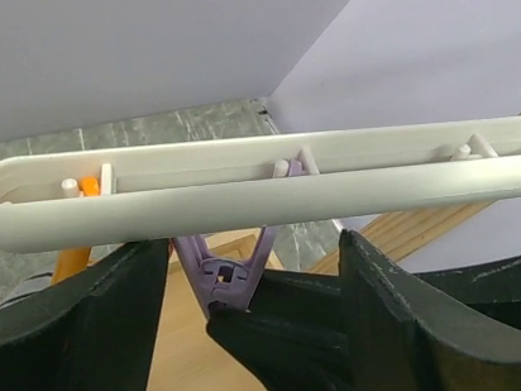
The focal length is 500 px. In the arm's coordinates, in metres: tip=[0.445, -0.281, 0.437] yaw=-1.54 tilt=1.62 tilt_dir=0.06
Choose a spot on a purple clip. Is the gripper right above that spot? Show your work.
Purple clip: pixel (228, 271)
Spot straight below the gripper: (252, 237)
Gap right in the picture ≈ 0.005 m (as if seen from straight overhead; perspective puts the point's pixel left of the landing spot)
Gap up in the picture ≈ 0.004 m
Picture right, in the arm's axes = (cos(yaw), sin(yaw)) = (cos(-1.54), sin(-1.54)) = (0.031, -1.000)
Picture up, in the arm's axes = (-sin(yaw), cos(yaw)) = (1.000, 0.031)
Move = gap right · picture right + gap up · picture up = 0.005 · (0.031, -1.000) + 0.004 · (1.000, 0.031) = (0.004, -0.005) m
New position = tip + move = (0.445, -0.281) + (0.004, -0.005) = (0.449, -0.286) m
Distance to move = √(0.004² + (-0.005)²) = 0.006 m
Lined up (within 0.02 m)? 0.006 < 0.02, so yes
